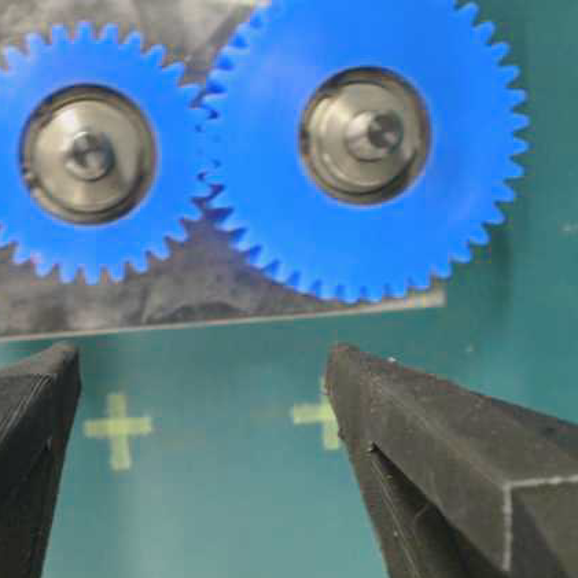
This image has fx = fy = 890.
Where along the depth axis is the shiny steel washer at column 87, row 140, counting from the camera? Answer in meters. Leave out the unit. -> 0.210
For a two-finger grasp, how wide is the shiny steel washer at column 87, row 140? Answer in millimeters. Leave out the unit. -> 34
